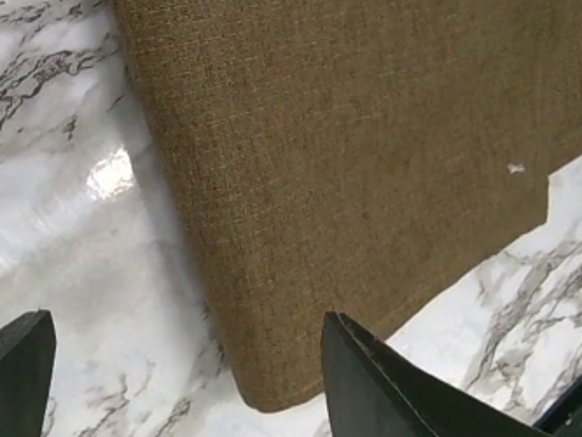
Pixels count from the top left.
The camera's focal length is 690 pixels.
Less than 200 millimetres between the lens and the surface at 13,332?
Yes.
Estimate the distance that separates the surface at 14,100 and the surface at 558,11. No need to be exact. Spell it out.
Two hundred forty millimetres.
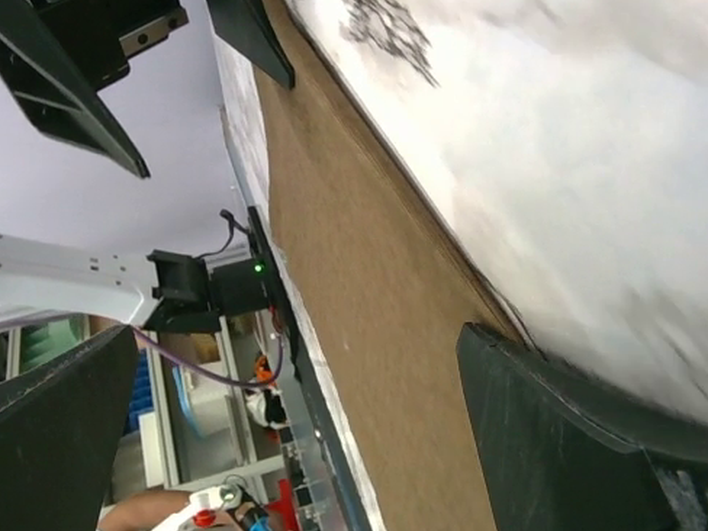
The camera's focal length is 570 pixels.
Less than 700 millimetres between the lens and the surface at 225,507?
No.
Estimate the distance that separates the surface at 225,507 and the surface at 607,203. No need to be exact. Spell it out.
Nine hundred eighty-two millimetres.
